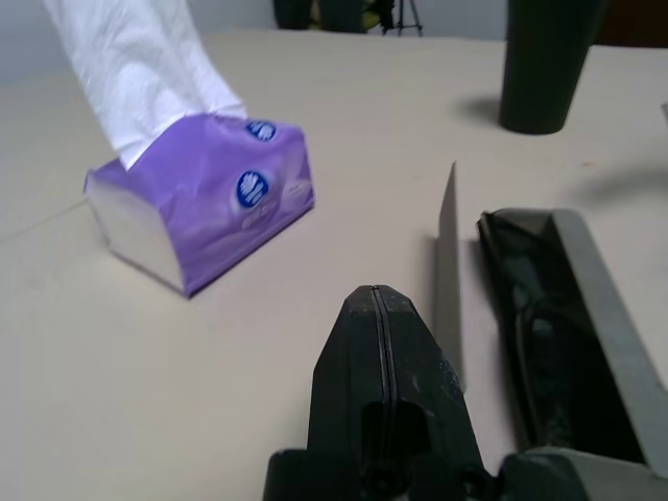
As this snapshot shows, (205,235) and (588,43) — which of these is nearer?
(205,235)

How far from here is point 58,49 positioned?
1.121 m

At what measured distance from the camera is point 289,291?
0.792 feet

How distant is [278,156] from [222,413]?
0.522 ft

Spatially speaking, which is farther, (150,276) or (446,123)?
(446,123)

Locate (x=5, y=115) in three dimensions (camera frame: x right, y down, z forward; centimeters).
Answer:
(-48.1, -19.9, 59.6)

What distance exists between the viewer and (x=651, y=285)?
0.219 metres

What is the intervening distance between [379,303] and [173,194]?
156 mm

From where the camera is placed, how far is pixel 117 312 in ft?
0.783

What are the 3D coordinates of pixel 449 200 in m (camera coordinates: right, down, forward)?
(0.067, -0.030, 0.239)

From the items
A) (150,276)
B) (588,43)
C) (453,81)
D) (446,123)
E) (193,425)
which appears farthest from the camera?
(453,81)

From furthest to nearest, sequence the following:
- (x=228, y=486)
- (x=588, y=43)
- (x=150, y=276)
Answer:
(x=588, y=43)
(x=150, y=276)
(x=228, y=486)

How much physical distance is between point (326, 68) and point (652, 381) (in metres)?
0.619

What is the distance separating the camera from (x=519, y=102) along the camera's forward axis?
37.3 centimetres

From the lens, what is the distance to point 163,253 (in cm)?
23.3

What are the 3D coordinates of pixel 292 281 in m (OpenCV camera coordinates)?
(-0.025, 0.018, 0.249)

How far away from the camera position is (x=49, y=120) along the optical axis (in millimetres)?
556

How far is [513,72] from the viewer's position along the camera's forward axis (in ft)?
1.197

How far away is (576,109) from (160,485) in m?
0.485

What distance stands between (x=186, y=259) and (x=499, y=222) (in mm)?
179

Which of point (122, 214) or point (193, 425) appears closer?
point (193, 425)

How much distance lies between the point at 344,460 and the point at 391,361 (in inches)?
1.29

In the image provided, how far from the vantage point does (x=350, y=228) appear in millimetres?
288
